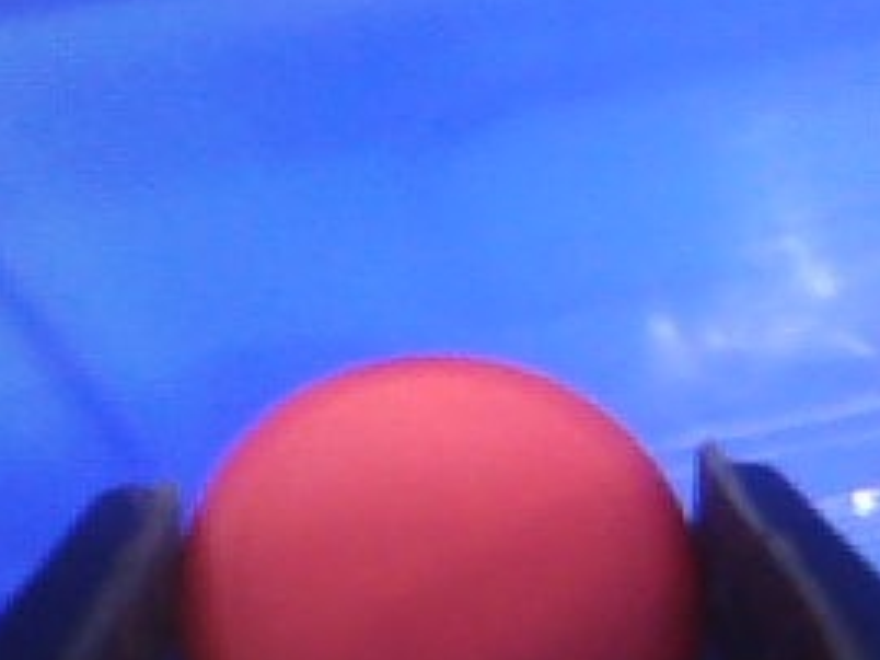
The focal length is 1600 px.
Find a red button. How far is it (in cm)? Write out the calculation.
Location: (441, 589)
Edges: (182, 614), (697, 614)
Span in the image = 697 − 182 = 515 px
True span ≈ 3.3 cm
Distance = focal length × true span ÷ span in the image = 1600 × 3.3 ÷ 515 = 10.3 cm
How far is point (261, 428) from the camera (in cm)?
10.9
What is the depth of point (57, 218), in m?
0.134
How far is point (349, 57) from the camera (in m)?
0.123
